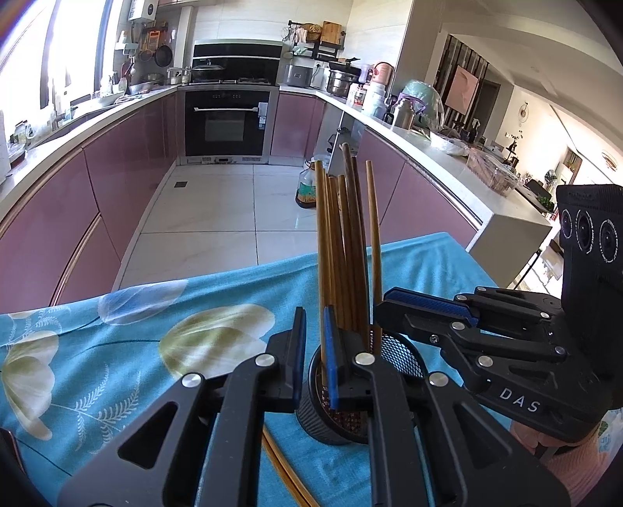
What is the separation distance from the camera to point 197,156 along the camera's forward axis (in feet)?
6.389

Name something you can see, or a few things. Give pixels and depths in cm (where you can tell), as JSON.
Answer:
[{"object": "blue flowered tablecloth", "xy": [156, 312], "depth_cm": 22.5}, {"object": "black mesh cup", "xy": [323, 417]}, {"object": "oil bottle", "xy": [306, 191], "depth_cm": 166.9}]

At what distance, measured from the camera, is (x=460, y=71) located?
218.3 cm

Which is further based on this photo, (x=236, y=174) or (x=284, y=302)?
(x=236, y=174)

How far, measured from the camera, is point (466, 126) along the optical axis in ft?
9.172

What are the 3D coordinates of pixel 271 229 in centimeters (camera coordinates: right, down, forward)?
(-27.1, -14.4, 152.1)

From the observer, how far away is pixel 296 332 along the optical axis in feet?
0.321

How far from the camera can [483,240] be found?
0.522 metres

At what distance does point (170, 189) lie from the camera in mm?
1637

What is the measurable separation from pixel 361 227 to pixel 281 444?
0.200 metres

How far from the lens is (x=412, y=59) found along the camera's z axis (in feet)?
3.667

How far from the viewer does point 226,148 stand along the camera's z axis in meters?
1.983

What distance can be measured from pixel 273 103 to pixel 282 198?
2.884ft

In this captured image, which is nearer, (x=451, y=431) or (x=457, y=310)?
(x=451, y=431)

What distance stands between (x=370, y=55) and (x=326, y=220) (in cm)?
210.7

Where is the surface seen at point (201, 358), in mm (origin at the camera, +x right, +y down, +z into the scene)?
(-114, 108, 209)

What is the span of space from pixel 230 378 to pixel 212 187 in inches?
76.12

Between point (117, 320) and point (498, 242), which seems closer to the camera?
point (117, 320)
